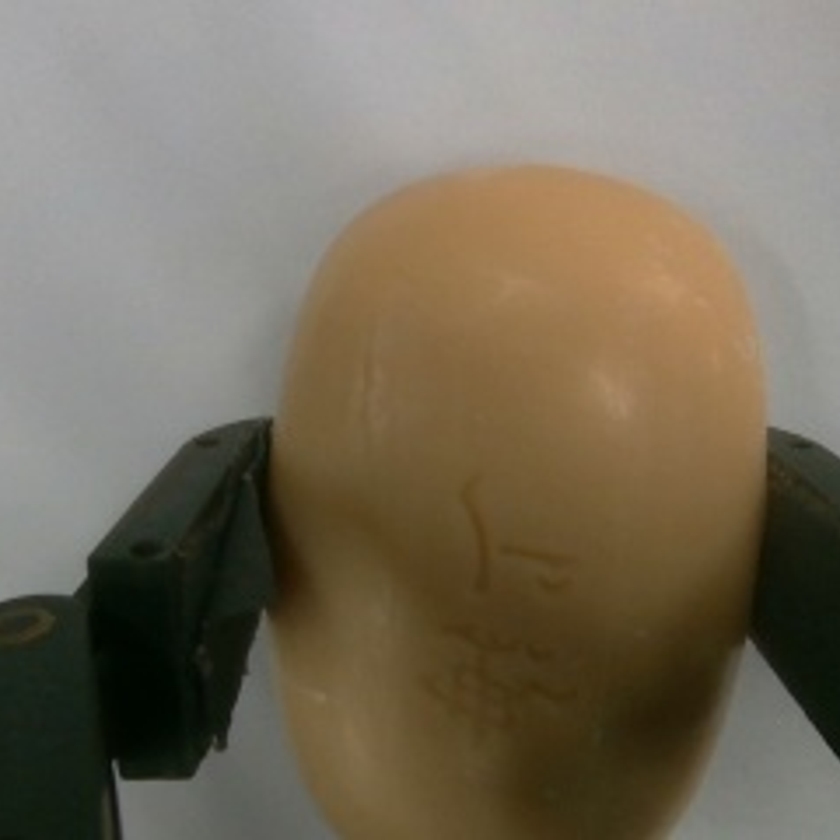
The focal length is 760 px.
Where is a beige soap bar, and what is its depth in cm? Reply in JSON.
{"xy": [519, 463], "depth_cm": 7.5}
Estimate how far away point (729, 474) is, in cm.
8.0
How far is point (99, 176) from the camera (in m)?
0.11
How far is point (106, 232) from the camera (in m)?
0.11
